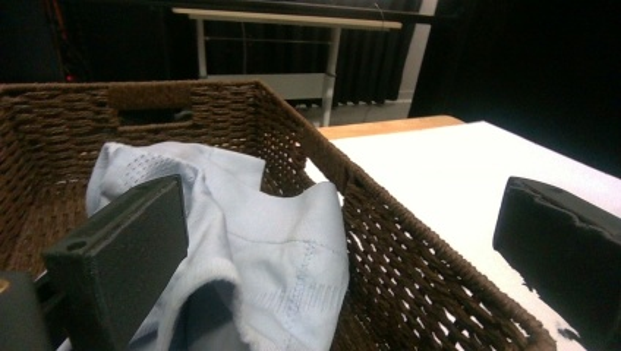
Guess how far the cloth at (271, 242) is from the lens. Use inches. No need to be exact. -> 9in
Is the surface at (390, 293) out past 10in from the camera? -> nope
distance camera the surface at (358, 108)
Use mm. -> 2629mm
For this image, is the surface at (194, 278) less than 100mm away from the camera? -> nope
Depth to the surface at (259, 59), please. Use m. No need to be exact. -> 1.95m
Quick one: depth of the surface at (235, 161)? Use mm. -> 315mm
